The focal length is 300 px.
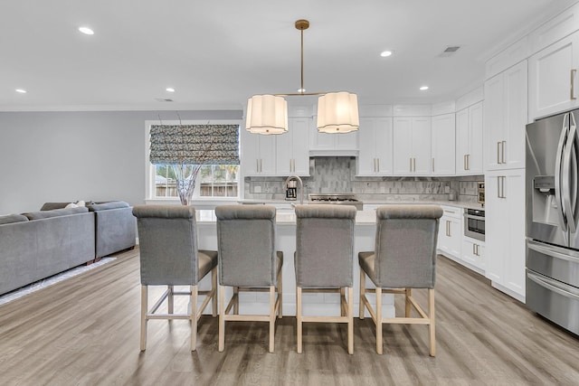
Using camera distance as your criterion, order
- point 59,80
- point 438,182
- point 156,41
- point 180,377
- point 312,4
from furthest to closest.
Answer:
point 438,182
point 59,80
point 156,41
point 312,4
point 180,377

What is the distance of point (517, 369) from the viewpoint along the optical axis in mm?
1899

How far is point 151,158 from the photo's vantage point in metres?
5.69

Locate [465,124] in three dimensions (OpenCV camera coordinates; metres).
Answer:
(2.67, -1.04, 4.55)

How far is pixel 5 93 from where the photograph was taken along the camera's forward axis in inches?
193

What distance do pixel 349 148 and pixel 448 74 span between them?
1.78 meters

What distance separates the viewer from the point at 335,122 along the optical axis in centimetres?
232

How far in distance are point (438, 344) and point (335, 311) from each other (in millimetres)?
793

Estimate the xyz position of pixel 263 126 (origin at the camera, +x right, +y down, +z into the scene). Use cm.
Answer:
(-20, -53, 237)

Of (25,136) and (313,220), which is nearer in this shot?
(313,220)

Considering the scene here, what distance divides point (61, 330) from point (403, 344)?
2.67 meters

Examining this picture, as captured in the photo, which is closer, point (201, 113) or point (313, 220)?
point (313, 220)

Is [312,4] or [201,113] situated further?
[201,113]

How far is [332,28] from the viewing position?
110 inches

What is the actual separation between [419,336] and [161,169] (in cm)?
518

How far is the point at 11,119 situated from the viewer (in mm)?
5816

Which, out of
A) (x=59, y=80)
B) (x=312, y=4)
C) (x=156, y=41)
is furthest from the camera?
(x=59, y=80)

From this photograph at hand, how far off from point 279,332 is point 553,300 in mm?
2210

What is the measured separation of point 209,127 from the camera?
18.5 ft

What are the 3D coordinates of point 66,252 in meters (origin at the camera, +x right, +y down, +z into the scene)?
(-2.85, 0.76, 3.84)

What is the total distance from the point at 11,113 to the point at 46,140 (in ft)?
2.89

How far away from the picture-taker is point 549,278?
2457mm

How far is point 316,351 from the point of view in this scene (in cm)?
211
